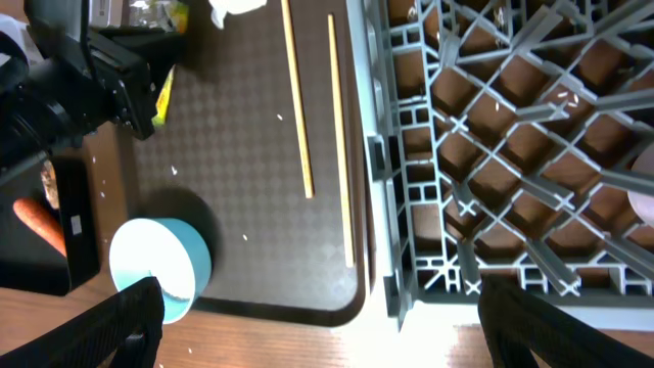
Point (483, 62) has a depth from the camera of 10.7 in.
Point (619, 327) and point (641, 102) differ in depth, and the closer of them is point (641, 102).
Of point (68, 30) and point (544, 230), the one sitting further away is point (544, 230).
Point (335, 93) has a depth from the camera of 12.3 in.
